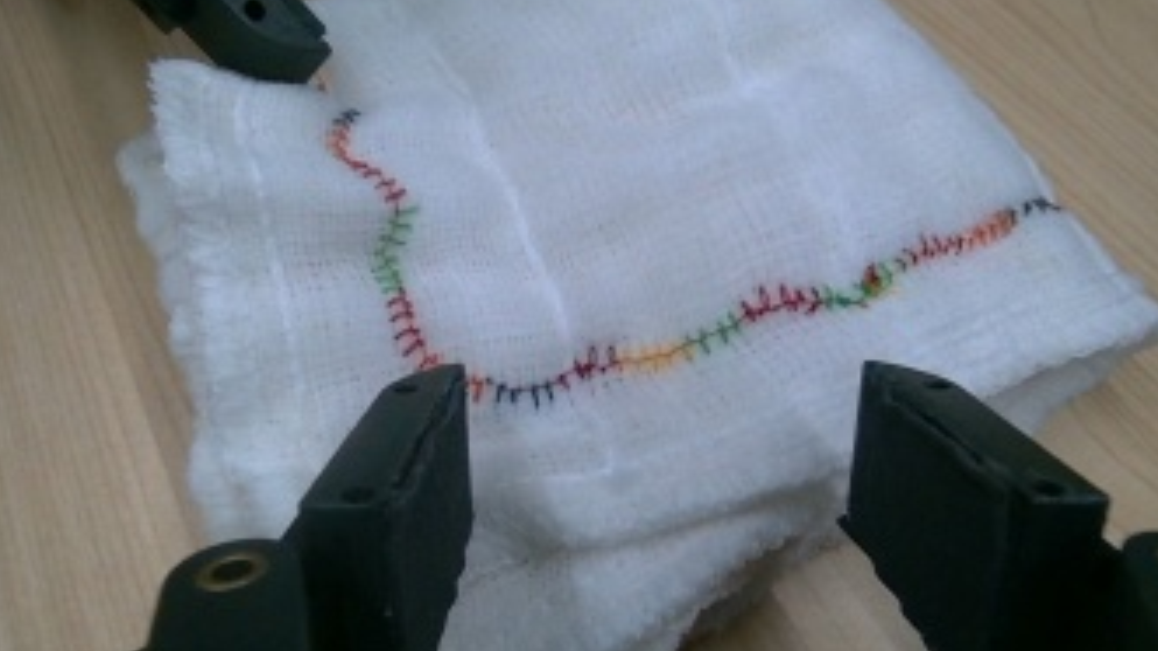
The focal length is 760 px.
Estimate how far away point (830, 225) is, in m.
0.123
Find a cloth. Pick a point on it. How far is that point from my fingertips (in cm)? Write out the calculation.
Where the fingertips would meet: pixel (657, 408), depth: about 11.2 cm
Cloth: pixel (641, 187), depth: about 12.4 cm
Ahead = object depth - fingertip depth = 12.4 - 11.2 = 1.2 cm
Right of the fingertips: about -0.2 cm
Down from the fingertips: about -3.5 cm
Straight-line distance = sqrt(ahead^2 + right^2 + down^2) = sqrt(1.2^2 + (-0.2)^2 + (-3.5)^2) = 3.7 cm
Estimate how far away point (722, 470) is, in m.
0.109
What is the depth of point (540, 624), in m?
0.105
